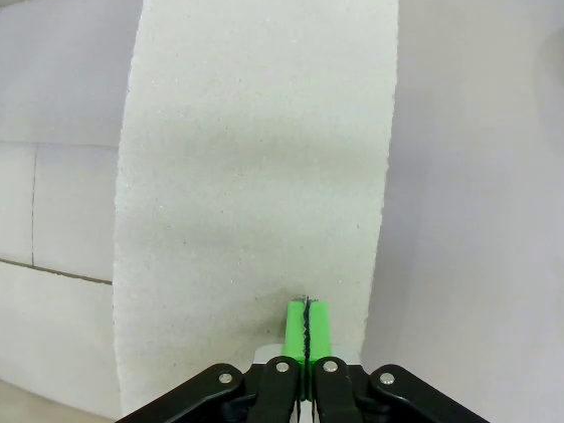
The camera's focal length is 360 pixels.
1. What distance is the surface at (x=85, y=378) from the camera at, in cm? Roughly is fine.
About 24 cm.
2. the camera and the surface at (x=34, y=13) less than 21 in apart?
Yes.
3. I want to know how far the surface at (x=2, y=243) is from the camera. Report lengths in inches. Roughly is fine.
Maybe 9 in.
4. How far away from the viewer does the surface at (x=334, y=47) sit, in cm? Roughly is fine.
I'd say 13 cm.
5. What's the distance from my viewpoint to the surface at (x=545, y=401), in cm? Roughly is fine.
Roughly 24 cm.
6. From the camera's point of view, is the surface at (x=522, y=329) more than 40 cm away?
No.
